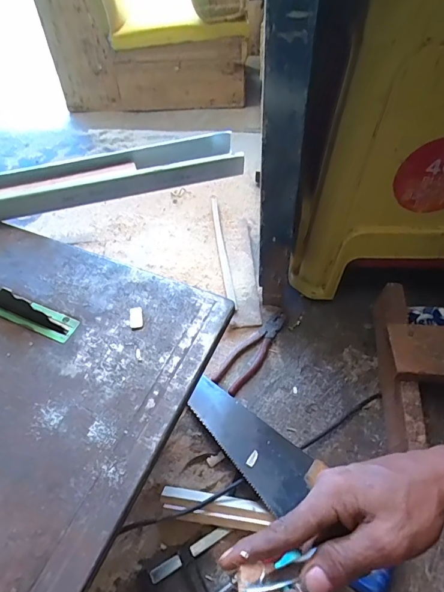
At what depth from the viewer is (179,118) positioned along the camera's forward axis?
1407 mm

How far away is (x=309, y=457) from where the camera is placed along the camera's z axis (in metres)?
0.56

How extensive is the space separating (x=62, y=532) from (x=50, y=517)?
0.056 ft

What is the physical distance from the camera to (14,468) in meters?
0.35

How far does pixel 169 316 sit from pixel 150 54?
3.953 feet

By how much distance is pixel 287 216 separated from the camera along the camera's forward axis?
22.62 inches

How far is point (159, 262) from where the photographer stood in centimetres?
79.6

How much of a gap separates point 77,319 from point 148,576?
337 millimetres

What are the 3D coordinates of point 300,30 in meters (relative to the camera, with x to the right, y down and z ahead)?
(0.079, -0.268, 0.390)

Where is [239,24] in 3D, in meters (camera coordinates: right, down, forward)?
(0.052, -0.825, 1.175)

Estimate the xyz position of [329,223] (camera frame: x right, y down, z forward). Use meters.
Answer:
(0.176, -0.119, 0.631)

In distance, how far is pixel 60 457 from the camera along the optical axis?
1.163 ft

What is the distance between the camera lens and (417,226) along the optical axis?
2.015 feet

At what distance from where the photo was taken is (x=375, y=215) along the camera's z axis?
1.988 ft

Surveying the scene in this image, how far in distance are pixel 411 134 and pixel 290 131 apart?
17.7 centimetres

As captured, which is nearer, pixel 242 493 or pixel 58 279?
pixel 58 279

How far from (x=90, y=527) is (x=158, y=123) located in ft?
4.60

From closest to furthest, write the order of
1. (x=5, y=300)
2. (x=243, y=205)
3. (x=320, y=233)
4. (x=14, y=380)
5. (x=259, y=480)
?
(x=14, y=380) < (x=5, y=300) < (x=259, y=480) < (x=320, y=233) < (x=243, y=205)

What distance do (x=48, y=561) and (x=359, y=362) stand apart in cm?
52.9

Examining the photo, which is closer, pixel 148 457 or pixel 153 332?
pixel 148 457

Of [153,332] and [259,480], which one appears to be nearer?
[153,332]

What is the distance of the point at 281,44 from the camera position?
0.40 metres

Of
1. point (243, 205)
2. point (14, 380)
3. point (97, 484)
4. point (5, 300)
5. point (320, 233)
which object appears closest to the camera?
point (97, 484)
